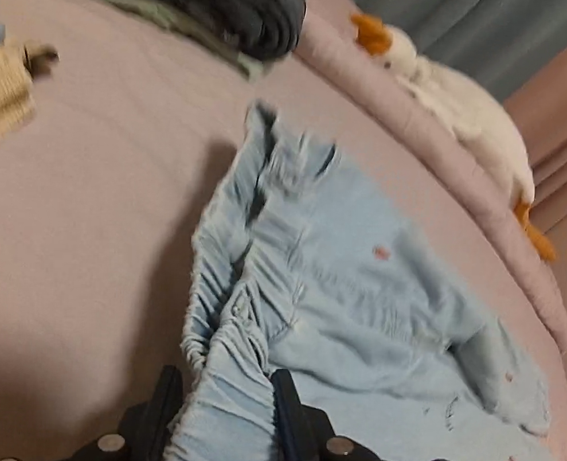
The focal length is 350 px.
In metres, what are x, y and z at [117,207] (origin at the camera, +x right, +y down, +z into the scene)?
(-0.080, -0.013, 0.158)

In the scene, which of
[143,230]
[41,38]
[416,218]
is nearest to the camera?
[143,230]

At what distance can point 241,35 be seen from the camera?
1.107 feet

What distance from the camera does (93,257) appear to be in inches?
5.27

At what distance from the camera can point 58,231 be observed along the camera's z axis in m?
0.130

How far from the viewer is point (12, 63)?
0.131 meters

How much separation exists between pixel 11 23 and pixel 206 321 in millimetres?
303

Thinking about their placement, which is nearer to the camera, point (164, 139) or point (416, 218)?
point (164, 139)

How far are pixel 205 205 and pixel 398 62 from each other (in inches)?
30.03

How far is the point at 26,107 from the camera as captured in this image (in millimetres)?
152

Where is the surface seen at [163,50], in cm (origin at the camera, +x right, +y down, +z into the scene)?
(-10.7, -17.9, 29.5)

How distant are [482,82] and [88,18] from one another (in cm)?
147.2

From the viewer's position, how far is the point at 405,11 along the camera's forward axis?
3.697 feet

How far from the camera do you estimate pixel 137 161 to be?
7.30 inches

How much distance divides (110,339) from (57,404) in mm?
34

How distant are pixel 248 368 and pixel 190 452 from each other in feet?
0.116

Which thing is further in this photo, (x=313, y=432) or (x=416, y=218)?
(x=416, y=218)

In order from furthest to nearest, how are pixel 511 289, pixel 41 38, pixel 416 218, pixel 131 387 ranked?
pixel 511 289 → pixel 416 218 → pixel 41 38 → pixel 131 387

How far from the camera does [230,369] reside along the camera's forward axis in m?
0.097

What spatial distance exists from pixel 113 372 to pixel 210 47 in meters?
0.361

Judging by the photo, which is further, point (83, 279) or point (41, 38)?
point (41, 38)

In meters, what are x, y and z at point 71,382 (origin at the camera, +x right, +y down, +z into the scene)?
(-0.074, 0.052, 0.098)

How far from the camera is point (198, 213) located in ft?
0.621
